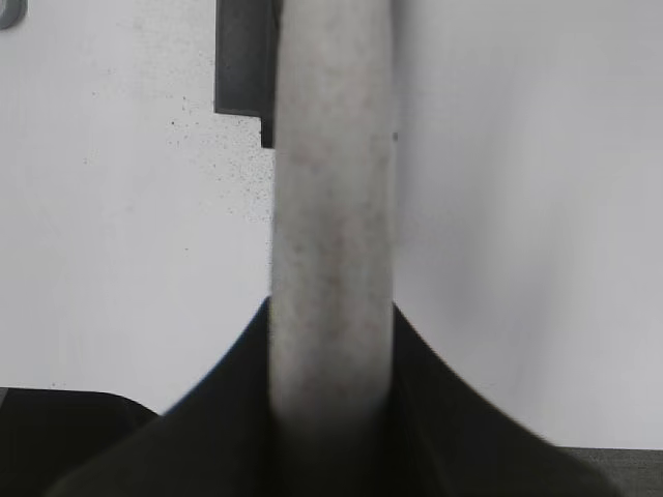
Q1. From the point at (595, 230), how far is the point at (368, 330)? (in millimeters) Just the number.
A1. 239

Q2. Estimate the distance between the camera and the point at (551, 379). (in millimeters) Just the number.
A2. 307

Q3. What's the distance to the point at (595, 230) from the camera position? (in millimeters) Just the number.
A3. 280

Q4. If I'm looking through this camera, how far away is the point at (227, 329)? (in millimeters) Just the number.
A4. 283

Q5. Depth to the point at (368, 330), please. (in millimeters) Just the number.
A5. 85

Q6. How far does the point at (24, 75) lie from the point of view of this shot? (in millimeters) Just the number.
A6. 238

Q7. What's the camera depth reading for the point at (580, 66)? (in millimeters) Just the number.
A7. 253

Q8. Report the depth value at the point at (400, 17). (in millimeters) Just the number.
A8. 241

